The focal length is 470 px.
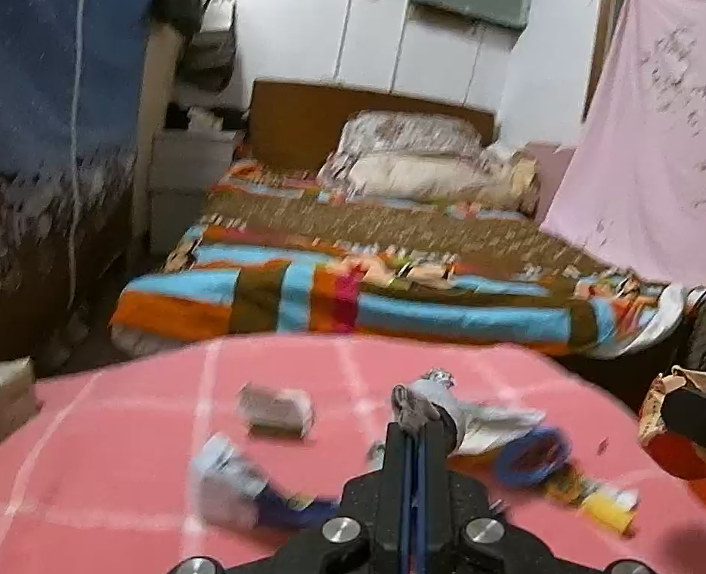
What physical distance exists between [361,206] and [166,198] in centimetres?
97.9

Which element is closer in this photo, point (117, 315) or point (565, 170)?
point (117, 315)

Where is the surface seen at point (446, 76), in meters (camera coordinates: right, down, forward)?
(0.524, -1.278, 2.559)

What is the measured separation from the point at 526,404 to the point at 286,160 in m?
2.379

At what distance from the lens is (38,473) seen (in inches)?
7.89

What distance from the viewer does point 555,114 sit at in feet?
6.811

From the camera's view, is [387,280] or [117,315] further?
[387,280]

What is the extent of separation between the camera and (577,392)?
32.3cm

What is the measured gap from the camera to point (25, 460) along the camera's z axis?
0.209 meters

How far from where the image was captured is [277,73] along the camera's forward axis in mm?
2446

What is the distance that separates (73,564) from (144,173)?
2.126 meters

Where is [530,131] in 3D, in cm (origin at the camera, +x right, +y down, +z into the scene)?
(94.5, -87.4, 232.7)

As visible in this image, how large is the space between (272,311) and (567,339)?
1.722 feet

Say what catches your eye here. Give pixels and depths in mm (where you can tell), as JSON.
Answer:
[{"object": "crumpled grey-white wrapper", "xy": [433, 402], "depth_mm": 116}, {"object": "carton", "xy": [678, 445]}, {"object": "blue ring", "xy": [530, 458]}, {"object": "white-blue wrapper", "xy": [227, 491], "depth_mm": 187}, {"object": "small pack", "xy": [275, 410], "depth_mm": 265}]

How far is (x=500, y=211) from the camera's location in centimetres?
213.0

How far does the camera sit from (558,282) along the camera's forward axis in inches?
42.53

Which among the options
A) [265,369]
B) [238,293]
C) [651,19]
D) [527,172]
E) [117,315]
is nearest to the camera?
[265,369]

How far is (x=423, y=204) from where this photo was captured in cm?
205.0
